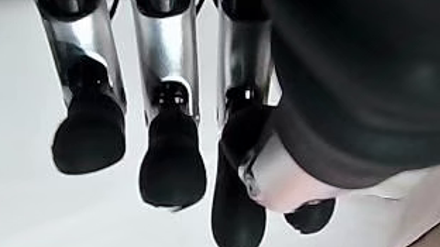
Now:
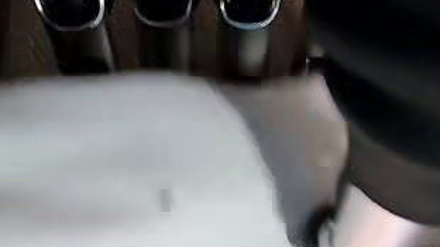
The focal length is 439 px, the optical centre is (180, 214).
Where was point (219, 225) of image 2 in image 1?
out of view
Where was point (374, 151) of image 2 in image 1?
on the gripper
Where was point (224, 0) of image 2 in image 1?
on the gripper
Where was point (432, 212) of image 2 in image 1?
on the gripper
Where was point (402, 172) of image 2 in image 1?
on the gripper
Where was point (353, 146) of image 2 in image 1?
on the gripper
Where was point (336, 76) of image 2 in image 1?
on the gripper
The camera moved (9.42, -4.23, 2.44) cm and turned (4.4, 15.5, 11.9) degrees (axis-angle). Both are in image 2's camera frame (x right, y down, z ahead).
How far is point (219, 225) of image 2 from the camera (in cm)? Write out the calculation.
Match in image 1: out of view, so can't triangulate
Depth ≈ 14.7 cm
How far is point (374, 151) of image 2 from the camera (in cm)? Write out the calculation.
Match in image 1: it moves with the camera, so can't triangulate
Depth ≈ 8.9 cm
